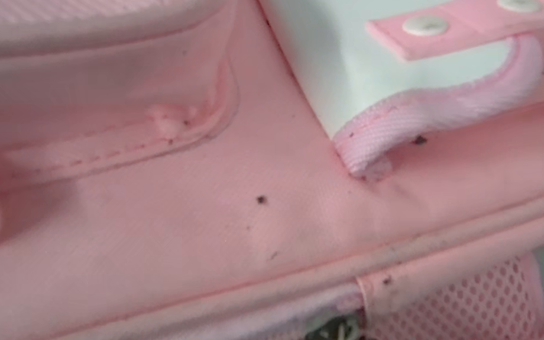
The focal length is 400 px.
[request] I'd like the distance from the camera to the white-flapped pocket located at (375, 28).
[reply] 10.4 cm
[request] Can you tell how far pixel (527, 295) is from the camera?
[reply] 10.6 cm
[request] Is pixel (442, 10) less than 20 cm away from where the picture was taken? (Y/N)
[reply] Y
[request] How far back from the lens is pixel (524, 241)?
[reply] 9.5 cm
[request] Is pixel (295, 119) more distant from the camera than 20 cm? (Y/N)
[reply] N
